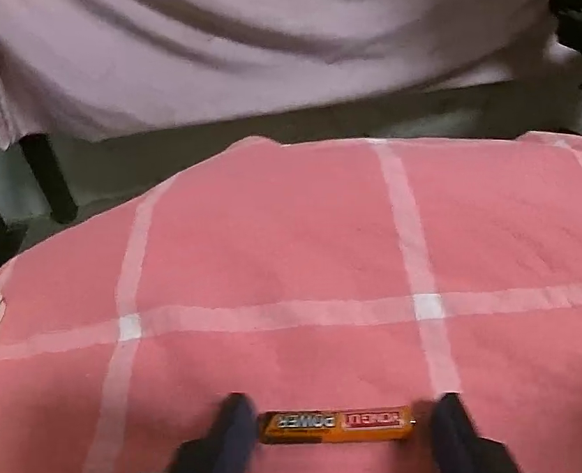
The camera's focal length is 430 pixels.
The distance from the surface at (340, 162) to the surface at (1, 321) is 0.17 m.
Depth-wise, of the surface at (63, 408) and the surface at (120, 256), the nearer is the surface at (63, 408).
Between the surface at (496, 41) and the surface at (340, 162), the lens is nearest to the surface at (340, 162).
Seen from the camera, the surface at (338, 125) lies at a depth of 0.97 m.
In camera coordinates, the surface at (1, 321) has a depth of 0.16 m.
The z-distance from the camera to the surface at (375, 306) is 0.13 m.
